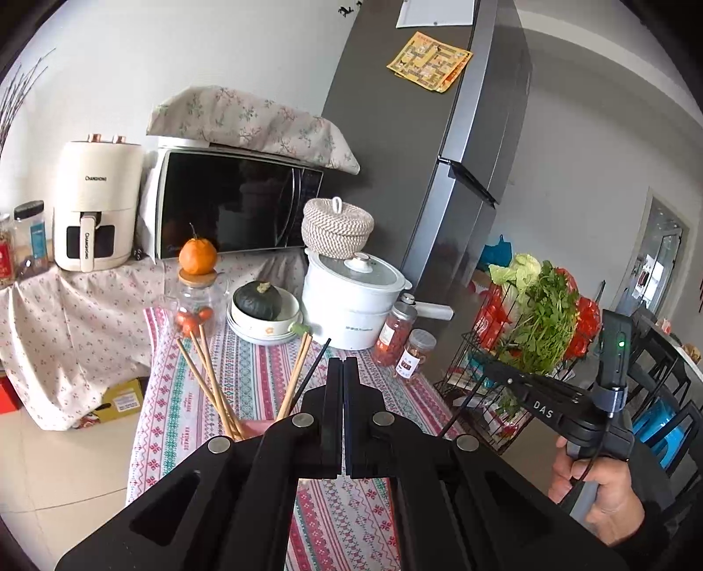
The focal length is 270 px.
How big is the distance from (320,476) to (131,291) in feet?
2.244

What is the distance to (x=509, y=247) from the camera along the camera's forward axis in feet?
7.943

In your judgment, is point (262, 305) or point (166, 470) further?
point (262, 305)

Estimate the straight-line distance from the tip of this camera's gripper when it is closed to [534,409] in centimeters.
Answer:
17.8

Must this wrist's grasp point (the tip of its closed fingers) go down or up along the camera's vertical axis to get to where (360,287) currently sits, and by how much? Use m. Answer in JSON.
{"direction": "up", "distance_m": 0.053}

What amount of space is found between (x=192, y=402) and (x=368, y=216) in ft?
1.803

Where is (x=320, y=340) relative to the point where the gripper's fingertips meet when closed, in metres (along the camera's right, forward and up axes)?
(-0.054, 0.492, -0.068)

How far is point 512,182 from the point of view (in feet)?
7.818

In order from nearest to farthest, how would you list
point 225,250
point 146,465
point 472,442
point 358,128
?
point 472,442, point 146,465, point 225,250, point 358,128

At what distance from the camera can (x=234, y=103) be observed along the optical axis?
0.432 metres

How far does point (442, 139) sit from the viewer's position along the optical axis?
2.191 ft

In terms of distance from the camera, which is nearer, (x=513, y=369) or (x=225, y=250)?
(x=513, y=369)

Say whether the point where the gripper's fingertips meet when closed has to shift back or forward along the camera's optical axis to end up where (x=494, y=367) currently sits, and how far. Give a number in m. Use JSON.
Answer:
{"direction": "forward", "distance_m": 0.127}

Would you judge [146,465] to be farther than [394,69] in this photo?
No

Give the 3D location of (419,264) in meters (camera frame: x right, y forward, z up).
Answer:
(0.233, 0.803, 0.098)

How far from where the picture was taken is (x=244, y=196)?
60.6 cm

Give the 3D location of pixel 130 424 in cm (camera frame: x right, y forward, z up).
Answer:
(-60.4, 51.9, -36.2)

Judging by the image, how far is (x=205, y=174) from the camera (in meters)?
0.494

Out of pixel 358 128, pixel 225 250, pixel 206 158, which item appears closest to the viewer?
pixel 206 158

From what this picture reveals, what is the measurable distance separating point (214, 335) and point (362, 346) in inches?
13.45

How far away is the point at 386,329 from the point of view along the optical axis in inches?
23.29

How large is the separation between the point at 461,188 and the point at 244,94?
665 millimetres

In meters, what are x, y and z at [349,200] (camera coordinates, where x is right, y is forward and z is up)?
(0.023, 0.932, 0.345)

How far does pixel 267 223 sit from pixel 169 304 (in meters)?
0.351

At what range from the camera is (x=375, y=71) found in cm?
73.7

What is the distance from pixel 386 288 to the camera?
56.2 centimetres

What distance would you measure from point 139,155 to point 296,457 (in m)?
0.686
